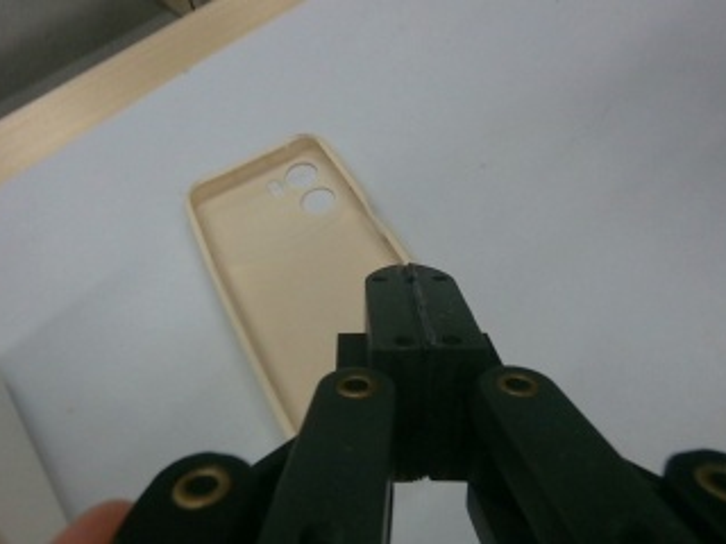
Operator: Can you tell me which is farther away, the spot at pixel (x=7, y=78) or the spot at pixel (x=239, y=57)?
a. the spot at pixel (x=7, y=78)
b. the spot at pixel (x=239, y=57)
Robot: a. the spot at pixel (x=7, y=78)
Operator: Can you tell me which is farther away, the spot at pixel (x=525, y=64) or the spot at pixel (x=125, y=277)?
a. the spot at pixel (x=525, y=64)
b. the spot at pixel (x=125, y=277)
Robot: a. the spot at pixel (x=525, y=64)
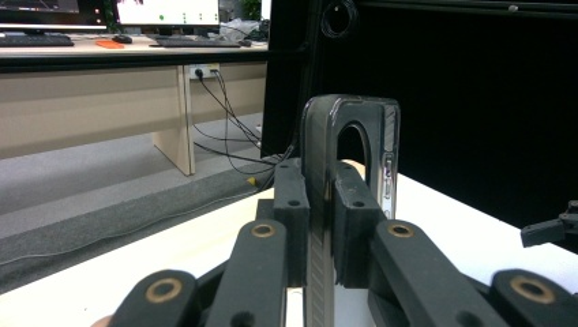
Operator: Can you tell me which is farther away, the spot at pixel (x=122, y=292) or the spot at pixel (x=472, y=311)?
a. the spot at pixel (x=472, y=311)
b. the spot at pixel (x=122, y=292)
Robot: b. the spot at pixel (x=122, y=292)
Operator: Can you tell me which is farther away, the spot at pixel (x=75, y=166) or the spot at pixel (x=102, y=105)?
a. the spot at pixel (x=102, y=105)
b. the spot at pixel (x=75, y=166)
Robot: b. the spot at pixel (x=75, y=166)
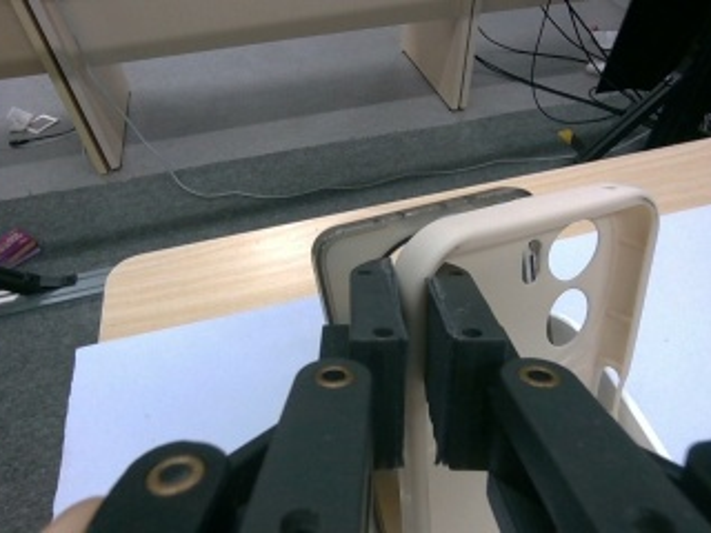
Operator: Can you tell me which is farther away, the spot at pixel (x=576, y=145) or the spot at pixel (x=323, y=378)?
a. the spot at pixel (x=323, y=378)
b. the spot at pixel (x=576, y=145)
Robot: b. the spot at pixel (x=576, y=145)
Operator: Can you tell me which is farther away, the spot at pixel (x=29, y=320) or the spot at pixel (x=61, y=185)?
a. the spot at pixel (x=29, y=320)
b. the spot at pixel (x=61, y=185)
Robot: b. the spot at pixel (x=61, y=185)
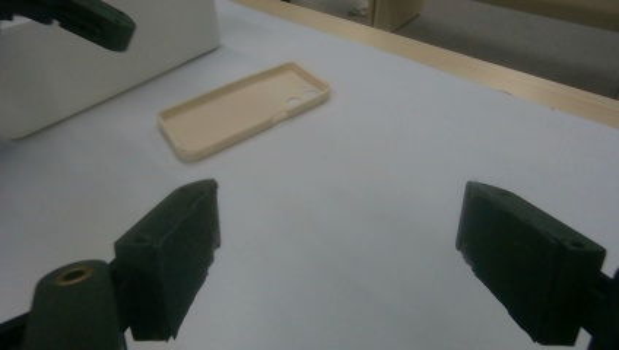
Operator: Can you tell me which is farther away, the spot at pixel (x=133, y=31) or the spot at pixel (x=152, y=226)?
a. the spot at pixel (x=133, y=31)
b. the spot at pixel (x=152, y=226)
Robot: a. the spot at pixel (x=133, y=31)
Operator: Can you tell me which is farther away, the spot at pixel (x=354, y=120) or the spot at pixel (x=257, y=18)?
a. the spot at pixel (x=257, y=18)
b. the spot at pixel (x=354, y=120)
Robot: a. the spot at pixel (x=257, y=18)
